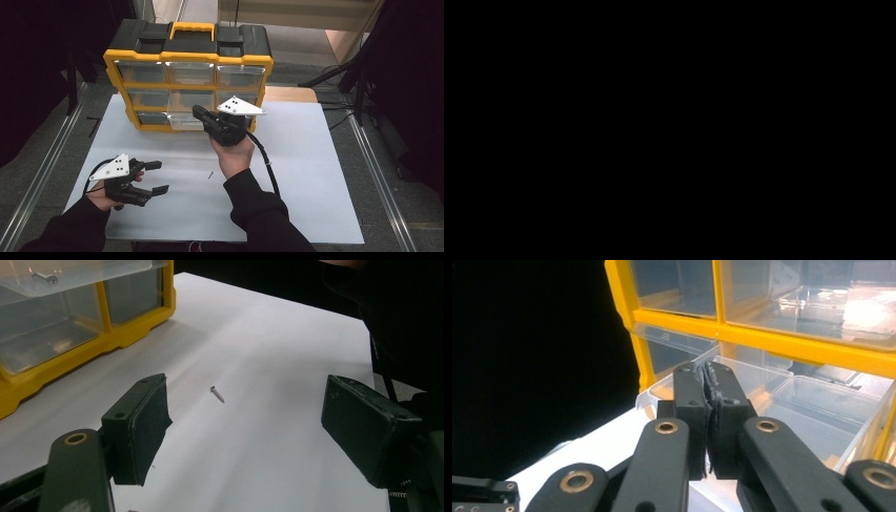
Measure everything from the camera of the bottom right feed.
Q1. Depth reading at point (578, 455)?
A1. ~434 mm

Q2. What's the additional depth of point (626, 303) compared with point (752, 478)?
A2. ~216 mm

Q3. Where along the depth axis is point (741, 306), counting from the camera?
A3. ~213 mm

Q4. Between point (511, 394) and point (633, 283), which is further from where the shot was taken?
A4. point (511, 394)

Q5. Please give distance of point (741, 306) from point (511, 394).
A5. ~442 mm

